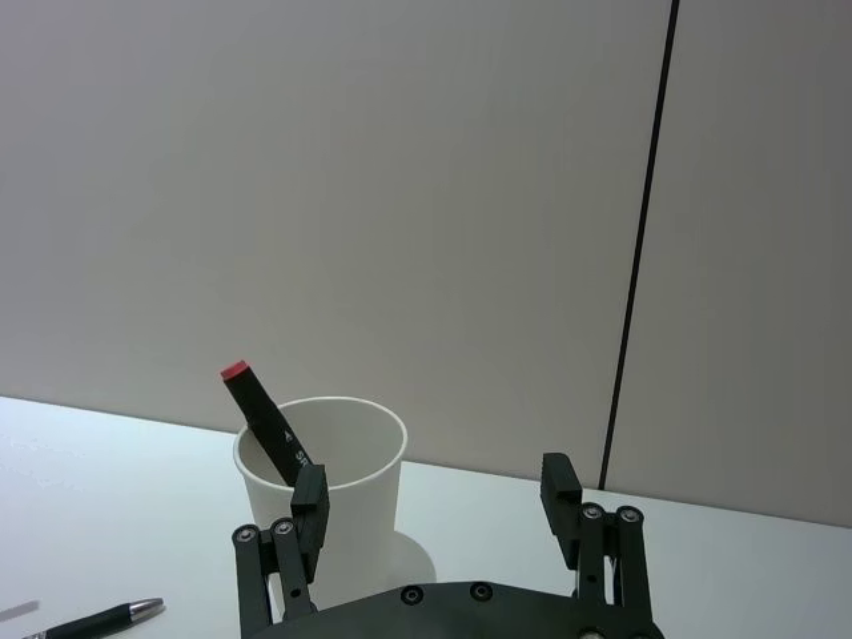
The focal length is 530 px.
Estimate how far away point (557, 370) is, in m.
0.390
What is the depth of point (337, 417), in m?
0.316
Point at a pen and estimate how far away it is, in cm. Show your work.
Pixel: (270, 426)
Endpoints: (252, 431), (281, 412)
Apparent size = √((281 − 252)² + (431 − 412)²) = 35 px
Physical size ≈ 1.8 cm
Depth = focal length × physical size / apparent size = 530 × 1.8 / 35 = 27.3 cm
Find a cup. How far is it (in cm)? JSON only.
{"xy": [353, 435], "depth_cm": 31.4}
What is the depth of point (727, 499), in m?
0.390
